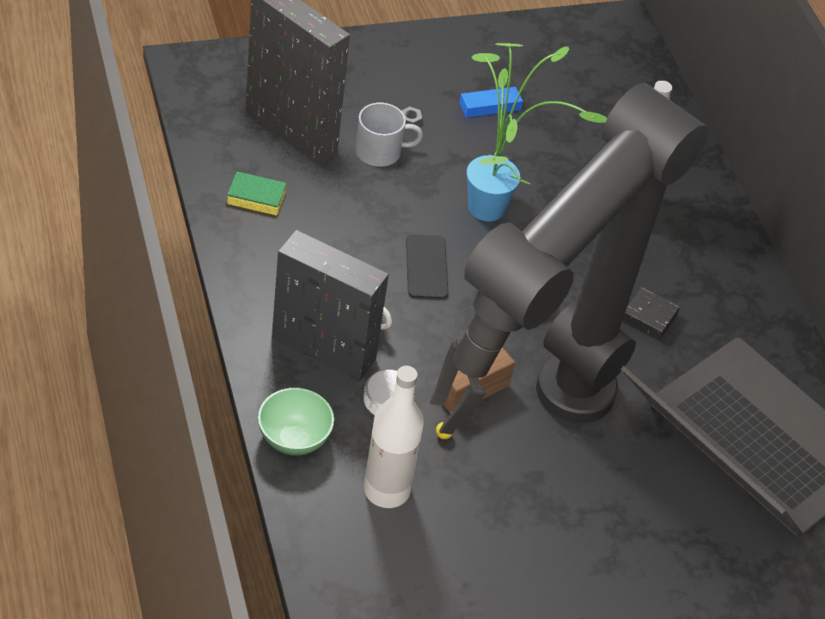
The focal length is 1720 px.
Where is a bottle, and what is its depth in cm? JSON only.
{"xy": [394, 444], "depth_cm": 262.2}
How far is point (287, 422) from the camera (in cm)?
283.4
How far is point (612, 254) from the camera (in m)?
2.632
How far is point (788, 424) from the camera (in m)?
2.939
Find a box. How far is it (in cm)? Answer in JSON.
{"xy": [296, 75], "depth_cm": 312.3}
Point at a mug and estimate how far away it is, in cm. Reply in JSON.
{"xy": [382, 134], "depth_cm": 318.7}
